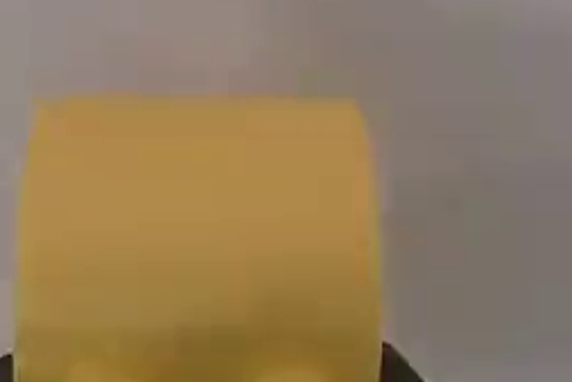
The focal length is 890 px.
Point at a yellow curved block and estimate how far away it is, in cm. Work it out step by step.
Position in the image: (197, 344)
Edge pixels: (16, 354), (378, 354)
Apparent size = 378 - 16 = 362 px
Real size: about 3.1 cm
Depth = focal length * real size / apparent size = 890 * 3.1 / 362 = 7.6 cm
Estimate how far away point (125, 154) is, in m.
0.08
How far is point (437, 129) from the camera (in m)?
0.11
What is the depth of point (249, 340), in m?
0.08
